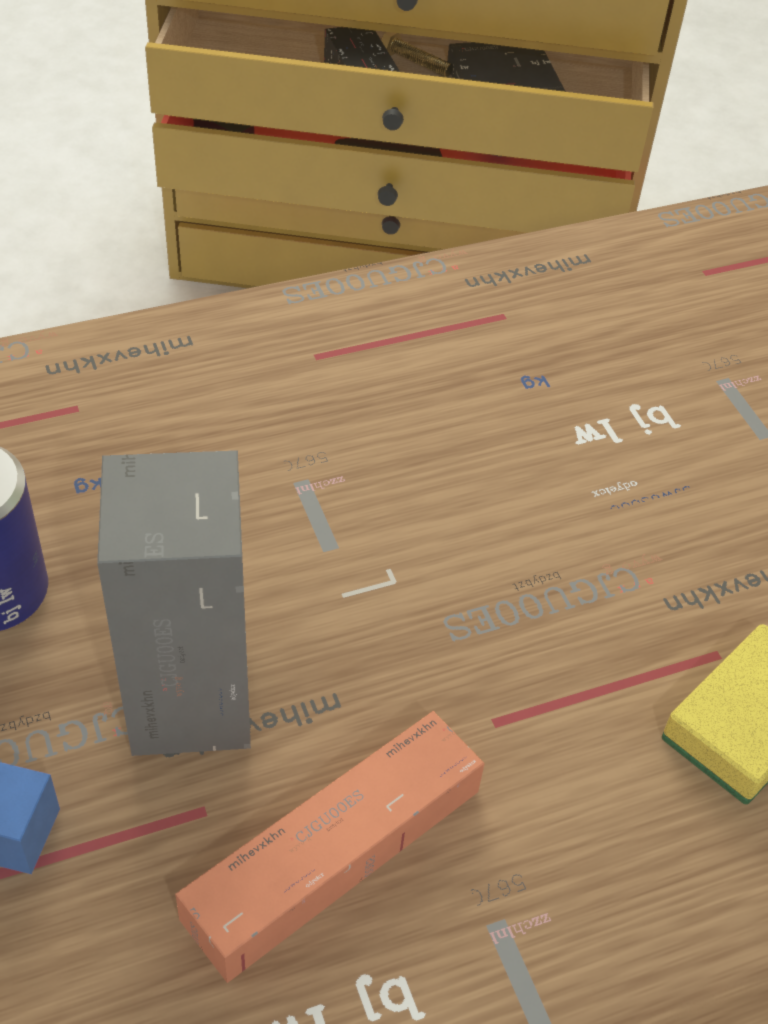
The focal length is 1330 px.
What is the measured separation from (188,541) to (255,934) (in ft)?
0.697

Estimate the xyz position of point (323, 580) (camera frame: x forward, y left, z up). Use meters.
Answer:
(0.902, 0.041, -0.046)

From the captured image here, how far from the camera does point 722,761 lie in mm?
800

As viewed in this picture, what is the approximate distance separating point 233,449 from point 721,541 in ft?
1.171

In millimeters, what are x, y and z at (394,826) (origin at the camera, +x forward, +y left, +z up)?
(748, -6, -176)

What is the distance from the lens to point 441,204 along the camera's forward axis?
1813 mm

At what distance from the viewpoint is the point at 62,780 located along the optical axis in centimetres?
79.5

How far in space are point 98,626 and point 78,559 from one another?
0.192 ft

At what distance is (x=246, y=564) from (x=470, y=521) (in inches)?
6.36

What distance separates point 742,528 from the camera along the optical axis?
0.952 m

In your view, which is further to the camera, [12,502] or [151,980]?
[12,502]

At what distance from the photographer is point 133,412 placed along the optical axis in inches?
39.14

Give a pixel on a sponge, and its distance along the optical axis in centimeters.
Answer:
(728, 721), 81.2 centimeters

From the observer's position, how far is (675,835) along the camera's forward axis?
2.602 ft

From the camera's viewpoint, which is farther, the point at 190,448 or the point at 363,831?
the point at 190,448

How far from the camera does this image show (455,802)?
787mm

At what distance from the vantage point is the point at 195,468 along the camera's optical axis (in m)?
0.706

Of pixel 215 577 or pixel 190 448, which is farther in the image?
pixel 190 448
